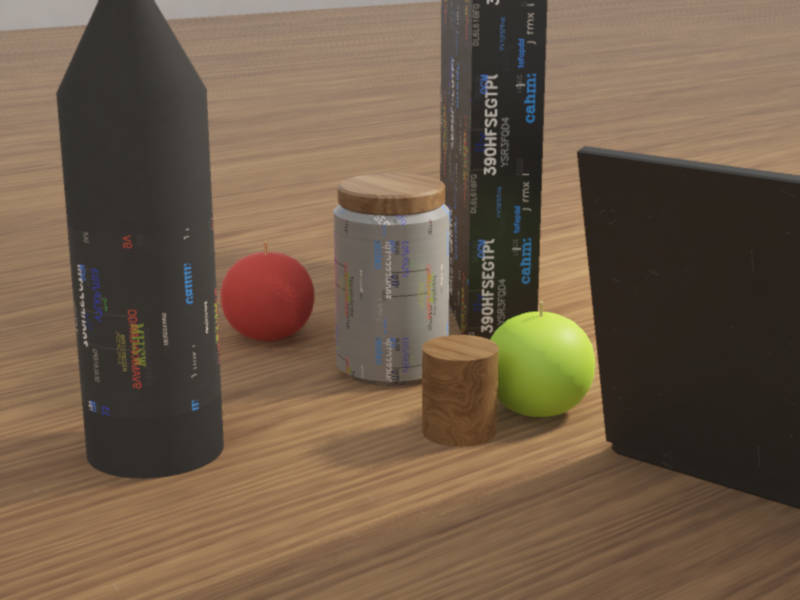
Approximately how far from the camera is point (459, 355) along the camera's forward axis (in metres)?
0.83

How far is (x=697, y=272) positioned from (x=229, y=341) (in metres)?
0.44

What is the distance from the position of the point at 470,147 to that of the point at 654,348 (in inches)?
10.63

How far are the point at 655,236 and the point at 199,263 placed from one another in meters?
0.27

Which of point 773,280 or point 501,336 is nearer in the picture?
point 773,280

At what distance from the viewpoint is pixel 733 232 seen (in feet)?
2.26

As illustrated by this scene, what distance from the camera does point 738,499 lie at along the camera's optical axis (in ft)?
2.51

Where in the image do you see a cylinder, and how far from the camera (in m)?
(459, 390), 0.826 m

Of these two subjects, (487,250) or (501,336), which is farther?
(487,250)

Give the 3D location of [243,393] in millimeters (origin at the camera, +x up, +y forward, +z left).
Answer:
(-68, 929, 113)

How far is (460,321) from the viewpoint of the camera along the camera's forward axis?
3.467 ft

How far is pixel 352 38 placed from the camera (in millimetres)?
3206

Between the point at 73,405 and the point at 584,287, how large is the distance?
0.49 metres

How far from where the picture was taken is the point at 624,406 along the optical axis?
0.80 meters

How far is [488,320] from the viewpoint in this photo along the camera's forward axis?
39.89 inches

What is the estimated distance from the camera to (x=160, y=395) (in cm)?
77.9

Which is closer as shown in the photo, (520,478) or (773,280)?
(773,280)

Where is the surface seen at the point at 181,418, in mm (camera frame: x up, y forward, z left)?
(-73, 790, 134)
